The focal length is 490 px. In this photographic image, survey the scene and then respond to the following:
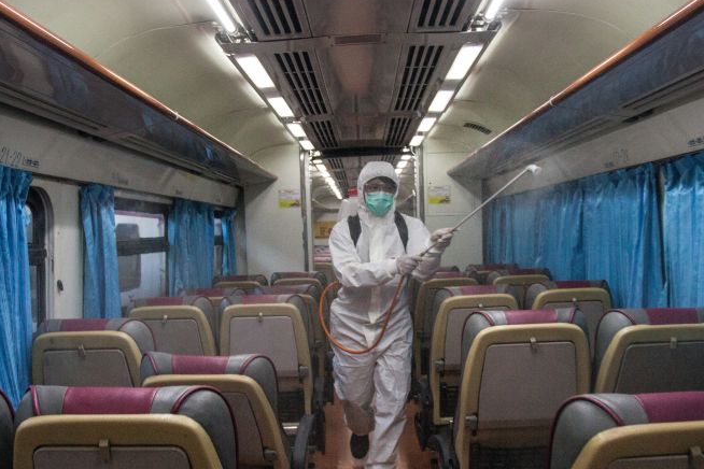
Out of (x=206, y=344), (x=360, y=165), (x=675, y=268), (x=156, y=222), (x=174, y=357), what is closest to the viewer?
(x=174, y=357)

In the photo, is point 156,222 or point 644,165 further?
point 156,222

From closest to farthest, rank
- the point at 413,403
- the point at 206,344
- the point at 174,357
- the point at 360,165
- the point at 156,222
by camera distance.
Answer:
1. the point at 174,357
2. the point at 206,344
3. the point at 413,403
4. the point at 156,222
5. the point at 360,165

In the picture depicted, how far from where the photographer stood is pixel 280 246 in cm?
1022

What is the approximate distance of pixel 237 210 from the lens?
10.6 m

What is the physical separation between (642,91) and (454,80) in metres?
2.12

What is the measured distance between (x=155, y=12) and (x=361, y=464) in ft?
13.7

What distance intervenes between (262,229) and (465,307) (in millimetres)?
7355

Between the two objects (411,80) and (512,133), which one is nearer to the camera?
(411,80)

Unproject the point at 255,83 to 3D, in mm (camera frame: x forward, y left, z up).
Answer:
(5511, 1008, 1512)

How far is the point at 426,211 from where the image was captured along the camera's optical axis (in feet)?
33.1

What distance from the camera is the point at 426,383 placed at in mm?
3769

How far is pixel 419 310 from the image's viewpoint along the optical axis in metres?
5.34

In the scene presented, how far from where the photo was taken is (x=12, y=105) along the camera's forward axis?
3618mm

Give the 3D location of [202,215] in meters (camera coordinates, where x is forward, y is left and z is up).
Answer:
(8.71, 2.58, 0.22)

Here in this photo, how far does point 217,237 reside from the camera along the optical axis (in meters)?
10.3

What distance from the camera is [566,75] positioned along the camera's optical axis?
563cm

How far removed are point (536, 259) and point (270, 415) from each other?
7.25 meters

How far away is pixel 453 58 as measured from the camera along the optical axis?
14.7 ft

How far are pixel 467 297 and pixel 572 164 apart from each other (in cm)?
372

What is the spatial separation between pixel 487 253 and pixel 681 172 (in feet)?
22.9

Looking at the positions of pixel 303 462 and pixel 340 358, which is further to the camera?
pixel 340 358

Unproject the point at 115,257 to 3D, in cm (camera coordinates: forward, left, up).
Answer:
(522, 248, -31)
